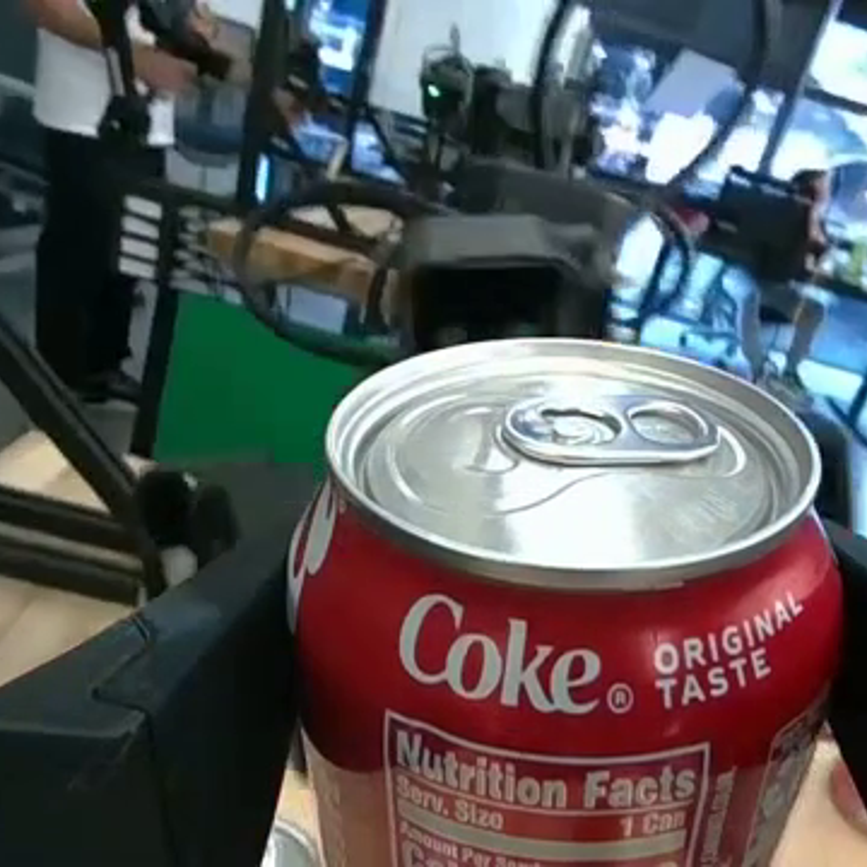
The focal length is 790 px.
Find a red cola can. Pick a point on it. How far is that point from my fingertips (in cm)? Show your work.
Where the fingertips would meet: pixel (576, 559), depth ≈ 10.9 cm
Red cola can: pixel (567, 598), depth ≈ 6.9 cm
Forward = object depth − fingertip depth = 6.9 − 10.9 = -4.0 cm
Right of the fingertips ≈ -0.5 cm
Down from the fingertips ≈ -0.3 cm
Total distance = √(forward² + right² + down²) = √((-4.0)² + (-0.5)² + (-0.3)²) = 4.0 cm
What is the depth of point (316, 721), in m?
0.083
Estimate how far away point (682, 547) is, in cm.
7.3
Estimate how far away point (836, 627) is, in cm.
8.5
